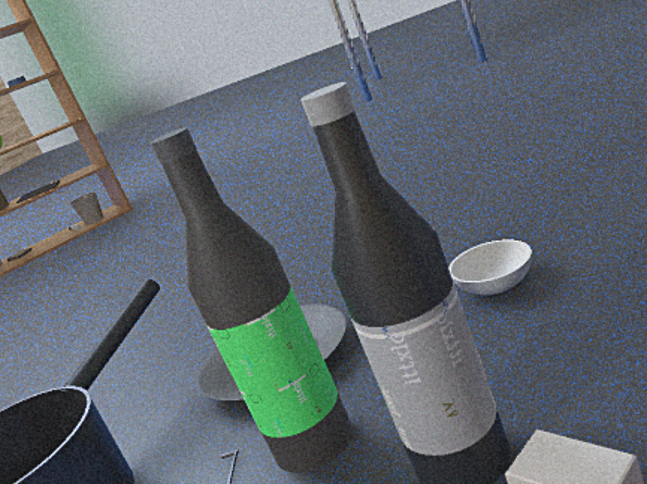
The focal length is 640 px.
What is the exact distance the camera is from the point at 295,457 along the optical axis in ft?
1.811

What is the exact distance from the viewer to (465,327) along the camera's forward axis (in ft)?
1.449

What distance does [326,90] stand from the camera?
397 mm

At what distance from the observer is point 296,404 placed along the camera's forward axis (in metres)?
0.533

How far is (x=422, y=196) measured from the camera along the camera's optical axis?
3.518ft

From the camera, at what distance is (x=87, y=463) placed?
22.73 inches

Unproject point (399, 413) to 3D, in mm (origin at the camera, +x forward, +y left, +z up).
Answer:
(455, -55, -121)

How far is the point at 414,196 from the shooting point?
3.564ft

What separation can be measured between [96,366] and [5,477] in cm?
14.0

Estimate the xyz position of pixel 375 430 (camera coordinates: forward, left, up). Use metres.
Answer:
(0.570, -0.047, -0.166)

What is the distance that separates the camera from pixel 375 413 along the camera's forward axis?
59.3 cm

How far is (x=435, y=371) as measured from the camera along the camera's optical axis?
428 mm

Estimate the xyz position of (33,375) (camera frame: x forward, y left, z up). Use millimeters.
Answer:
(996, 436, -201)
